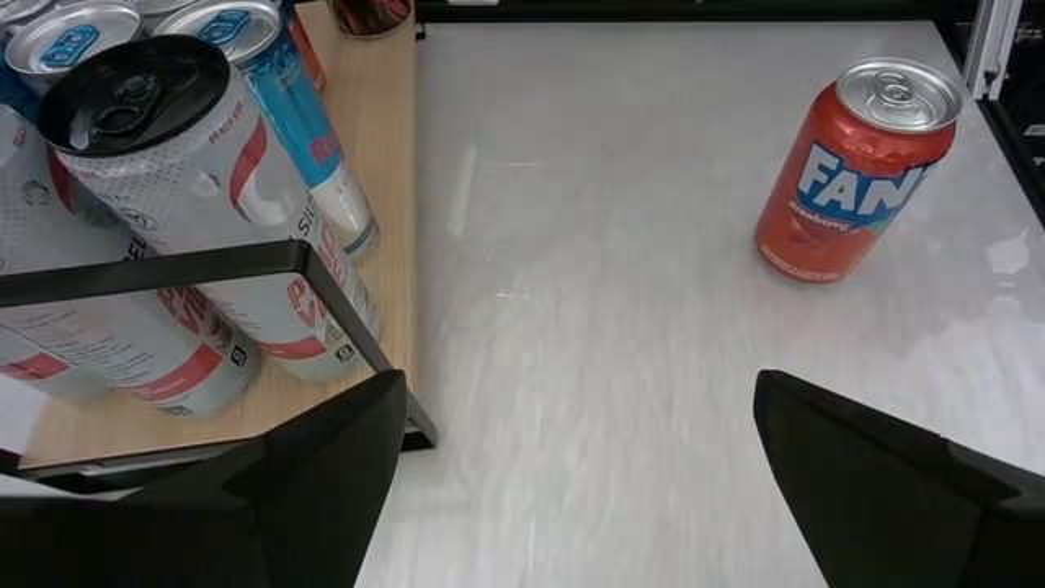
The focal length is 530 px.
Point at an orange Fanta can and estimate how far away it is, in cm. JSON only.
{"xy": [849, 172], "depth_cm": 25.6}
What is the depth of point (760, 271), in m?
0.341
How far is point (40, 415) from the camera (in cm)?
27.1
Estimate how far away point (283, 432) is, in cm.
7.6
